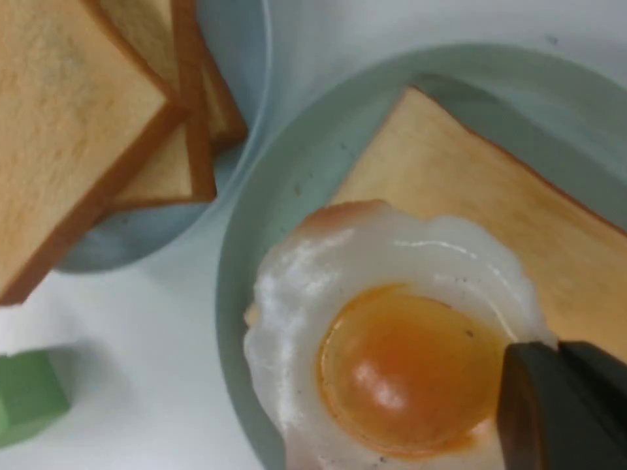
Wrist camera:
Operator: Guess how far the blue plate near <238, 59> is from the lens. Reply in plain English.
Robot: Measured from the camera, the blue plate near <238, 59> is 272 mm away.
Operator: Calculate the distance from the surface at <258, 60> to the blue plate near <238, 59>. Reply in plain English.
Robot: The surface at <258, 60> and the blue plate near <238, 59> are 13 mm apart.
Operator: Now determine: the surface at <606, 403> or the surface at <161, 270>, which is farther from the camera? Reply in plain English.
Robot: Of the surface at <606, 403> and the surface at <161, 270>, the one farther from the camera is the surface at <161, 270>.
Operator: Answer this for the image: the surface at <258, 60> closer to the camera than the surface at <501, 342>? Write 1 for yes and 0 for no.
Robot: 0
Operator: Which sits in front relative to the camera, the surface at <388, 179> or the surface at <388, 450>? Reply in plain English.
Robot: Between the surface at <388, 179> and the surface at <388, 450>, the one closer to the camera is the surface at <388, 450>.
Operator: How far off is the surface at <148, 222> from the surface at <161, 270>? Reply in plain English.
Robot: The Euclidean distance from the surface at <161, 270> to the surface at <148, 222> measures 24 mm.
